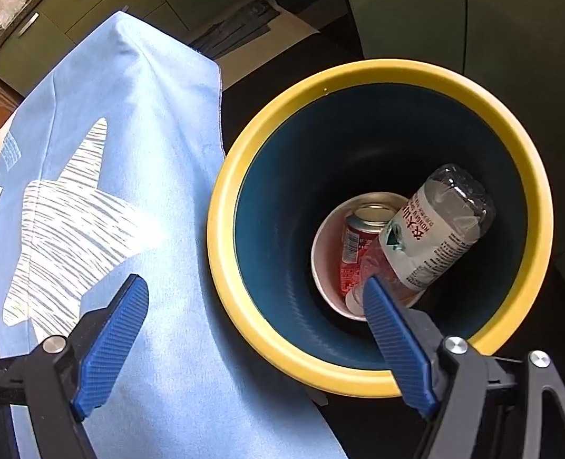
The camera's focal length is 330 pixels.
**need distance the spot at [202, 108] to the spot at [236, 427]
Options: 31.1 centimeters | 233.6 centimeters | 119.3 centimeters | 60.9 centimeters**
31.1 centimeters

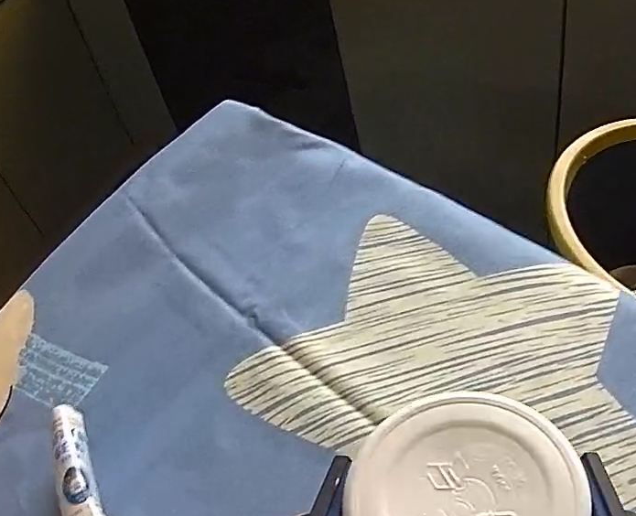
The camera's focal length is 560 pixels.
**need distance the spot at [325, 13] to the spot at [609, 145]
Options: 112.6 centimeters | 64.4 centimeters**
64.4 centimeters

